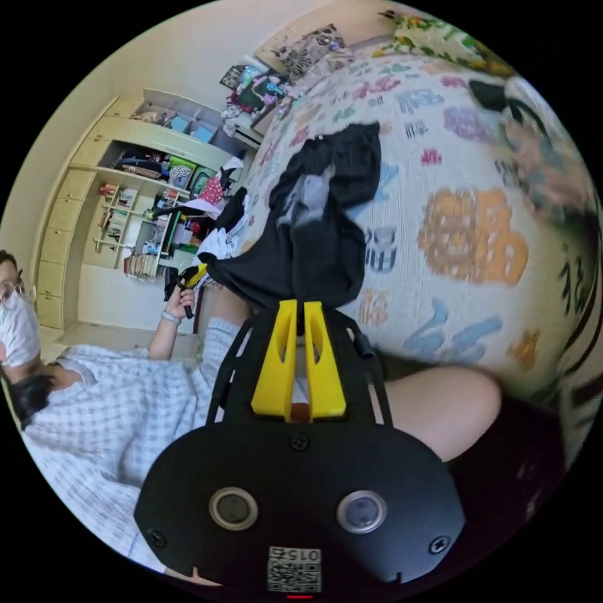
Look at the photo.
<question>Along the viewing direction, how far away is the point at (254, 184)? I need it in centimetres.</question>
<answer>Depth: 74.0 cm.</answer>
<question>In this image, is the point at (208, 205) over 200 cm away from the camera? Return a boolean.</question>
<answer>False</answer>
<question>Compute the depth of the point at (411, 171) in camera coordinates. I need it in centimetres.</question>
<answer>The camera is 23.8 cm from the point at (411, 171).</answer>
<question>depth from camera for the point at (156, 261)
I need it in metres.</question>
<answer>1.783 m or so.</answer>
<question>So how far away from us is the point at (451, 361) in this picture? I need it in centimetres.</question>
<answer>20.0 cm, roughly.</answer>
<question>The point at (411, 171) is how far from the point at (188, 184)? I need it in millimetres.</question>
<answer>Close to 2673 mm.</answer>
